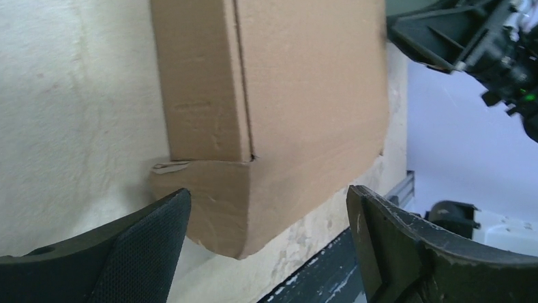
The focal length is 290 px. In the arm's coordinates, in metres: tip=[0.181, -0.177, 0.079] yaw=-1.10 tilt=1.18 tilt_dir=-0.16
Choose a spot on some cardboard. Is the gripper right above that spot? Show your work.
Cardboard: at (271, 44)
Spot straight below the gripper: (259, 188)
Gap right in the image ≈ 0.007 m
Gap up in the image ≈ 0.077 m
Image right, in the arm's axes = (cos(yaw), sin(yaw)) = (cos(-1.10), sin(-1.10)) = (0.454, -0.891)
Image up, in the arm's axes = (-sin(yaw), cos(yaw)) = (0.891, 0.454)
Move = gap right * image right + gap up * image up = 0.007 * (0.454, -0.891) + 0.077 * (0.891, 0.454) = (0.072, 0.029) m
New position = tip + move = (0.181, -0.177) + (0.072, 0.029) = (0.253, -0.148) m
Distance to move = sqrt(0.072^2 + 0.029^2) = 0.078 m
Lined up (within 0.02 m)? 0.078 >= 0.02, so no
